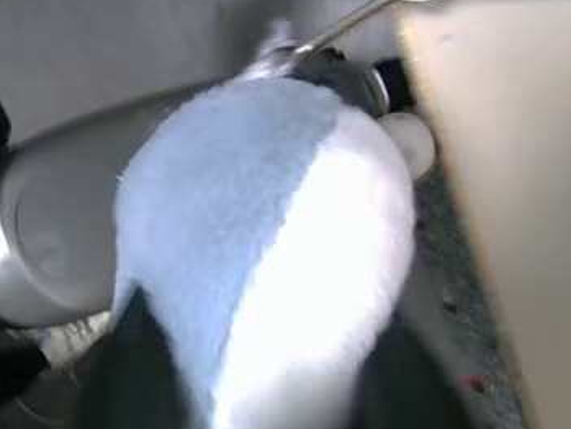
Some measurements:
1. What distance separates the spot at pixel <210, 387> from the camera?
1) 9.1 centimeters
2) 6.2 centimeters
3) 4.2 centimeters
1) 9.1 centimeters
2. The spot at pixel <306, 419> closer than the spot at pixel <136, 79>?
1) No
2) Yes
2) Yes
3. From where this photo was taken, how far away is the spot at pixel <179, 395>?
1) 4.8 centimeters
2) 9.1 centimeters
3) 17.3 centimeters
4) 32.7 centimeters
2) 9.1 centimeters
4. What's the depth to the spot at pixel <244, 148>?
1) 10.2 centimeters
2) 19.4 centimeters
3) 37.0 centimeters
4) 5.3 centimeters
1) 10.2 centimeters
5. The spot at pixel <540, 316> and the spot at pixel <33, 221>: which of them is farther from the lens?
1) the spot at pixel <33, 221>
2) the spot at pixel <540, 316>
1) the spot at pixel <33, 221>
